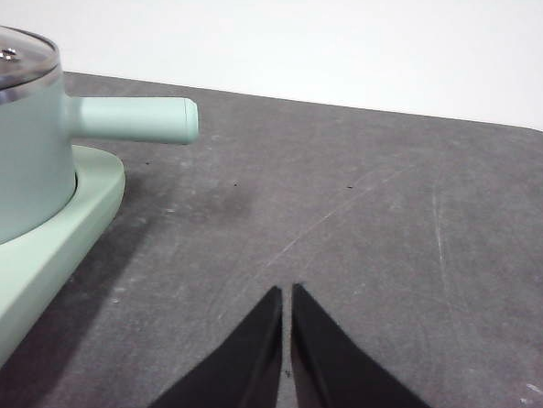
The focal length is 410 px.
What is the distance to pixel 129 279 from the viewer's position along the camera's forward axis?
0.308 metres

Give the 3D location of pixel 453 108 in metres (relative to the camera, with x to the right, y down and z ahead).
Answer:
(0.307, -0.161, 0.687)

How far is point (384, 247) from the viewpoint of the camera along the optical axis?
14.55 inches

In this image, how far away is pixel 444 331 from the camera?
0.949 ft

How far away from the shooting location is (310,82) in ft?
2.267

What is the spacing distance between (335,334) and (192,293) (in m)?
0.225

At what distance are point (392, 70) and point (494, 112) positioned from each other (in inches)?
7.47

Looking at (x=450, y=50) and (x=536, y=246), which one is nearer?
(x=536, y=246)

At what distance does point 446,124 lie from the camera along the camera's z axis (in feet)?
2.231

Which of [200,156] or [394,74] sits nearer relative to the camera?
[200,156]

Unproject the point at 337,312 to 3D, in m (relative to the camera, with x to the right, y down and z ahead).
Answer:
(0.048, 0.078, 0.297)

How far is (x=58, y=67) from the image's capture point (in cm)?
25.8

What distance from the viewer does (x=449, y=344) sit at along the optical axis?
0.280m

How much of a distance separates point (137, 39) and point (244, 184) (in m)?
0.393

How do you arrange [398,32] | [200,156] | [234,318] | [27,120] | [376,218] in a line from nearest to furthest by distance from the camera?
1. [27,120]
2. [234,318]
3. [376,218]
4. [200,156]
5. [398,32]

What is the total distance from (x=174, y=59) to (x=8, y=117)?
0.510m

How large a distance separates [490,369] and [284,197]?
236 millimetres

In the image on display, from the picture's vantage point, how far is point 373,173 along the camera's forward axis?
0.496 m

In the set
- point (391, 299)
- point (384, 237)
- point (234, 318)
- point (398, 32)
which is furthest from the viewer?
point (398, 32)

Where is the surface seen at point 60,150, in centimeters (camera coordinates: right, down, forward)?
(-13.4, -3.4, 26.8)

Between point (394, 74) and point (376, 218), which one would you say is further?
point (394, 74)

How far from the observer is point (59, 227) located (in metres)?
0.261

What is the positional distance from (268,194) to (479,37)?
1.481 feet
